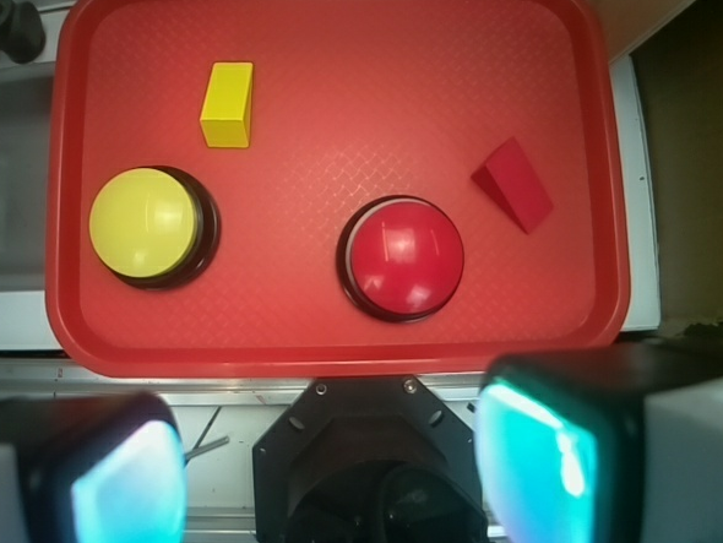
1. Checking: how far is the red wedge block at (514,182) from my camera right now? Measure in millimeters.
Depth: 298 mm.
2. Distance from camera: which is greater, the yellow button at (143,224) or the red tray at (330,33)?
Probably the red tray.
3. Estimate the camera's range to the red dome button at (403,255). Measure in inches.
I'd say 10.4 in.
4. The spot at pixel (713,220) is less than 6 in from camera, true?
No
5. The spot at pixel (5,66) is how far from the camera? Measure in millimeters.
281 mm, roughly.
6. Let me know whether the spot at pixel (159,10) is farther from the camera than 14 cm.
Yes
